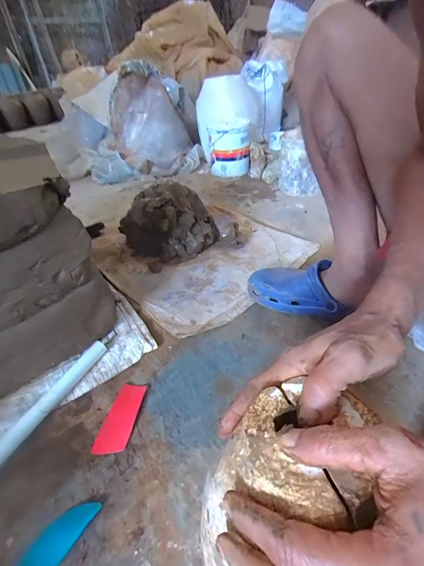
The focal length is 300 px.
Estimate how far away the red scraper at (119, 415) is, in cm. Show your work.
Edges: (138, 385), (103, 455)
Actual span ~ 12.0 cm
Span in the image = sqrt((138 - 103)**2 + (455 - 385)**2) = 78 px
Depth = focal length * actual span / span in the image = 300 * 12.0 / 78 = 46.2 cm
